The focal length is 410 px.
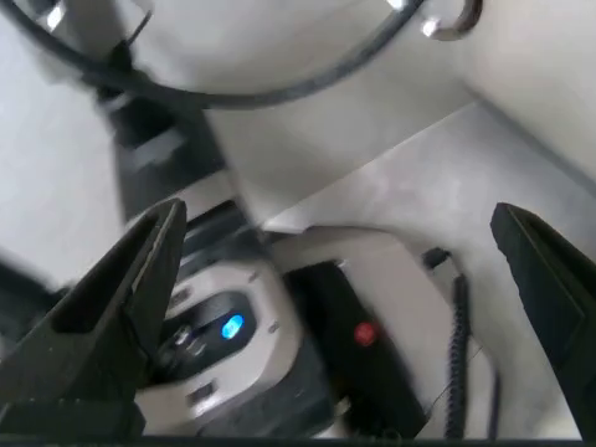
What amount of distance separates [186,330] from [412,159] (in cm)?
66.8

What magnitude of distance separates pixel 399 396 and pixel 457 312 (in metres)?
0.17

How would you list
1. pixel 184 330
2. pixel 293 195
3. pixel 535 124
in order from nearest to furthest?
pixel 184 330
pixel 535 124
pixel 293 195

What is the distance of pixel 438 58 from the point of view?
0.88m

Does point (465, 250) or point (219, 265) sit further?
point (465, 250)

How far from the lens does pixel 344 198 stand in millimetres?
964

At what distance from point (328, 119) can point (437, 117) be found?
29.5 cm

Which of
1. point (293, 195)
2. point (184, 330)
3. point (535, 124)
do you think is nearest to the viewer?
point (184, 330)

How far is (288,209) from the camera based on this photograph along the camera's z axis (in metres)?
1.03

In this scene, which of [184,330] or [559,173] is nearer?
[184,330]

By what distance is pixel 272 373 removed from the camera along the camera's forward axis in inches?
17.96

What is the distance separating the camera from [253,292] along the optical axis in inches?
19.46

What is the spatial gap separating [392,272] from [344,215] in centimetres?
25.5

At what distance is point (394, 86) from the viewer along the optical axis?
0.89m

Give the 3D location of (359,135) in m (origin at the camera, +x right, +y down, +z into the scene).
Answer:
(0.145, -0.206, 0.954)

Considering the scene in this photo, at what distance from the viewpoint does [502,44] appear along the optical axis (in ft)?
2.19

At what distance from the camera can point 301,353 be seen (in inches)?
18.44

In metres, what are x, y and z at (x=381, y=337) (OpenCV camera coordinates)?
(0.136, 0.184, 0.656)

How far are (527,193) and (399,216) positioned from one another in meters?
0.26

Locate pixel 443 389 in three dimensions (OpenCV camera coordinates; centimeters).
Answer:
(22.8, 25.9, 62.8)

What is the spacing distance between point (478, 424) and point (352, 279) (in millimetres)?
294

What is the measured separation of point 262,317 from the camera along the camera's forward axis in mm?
480

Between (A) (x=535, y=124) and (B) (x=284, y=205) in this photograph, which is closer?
(A) (x=535, y=124)
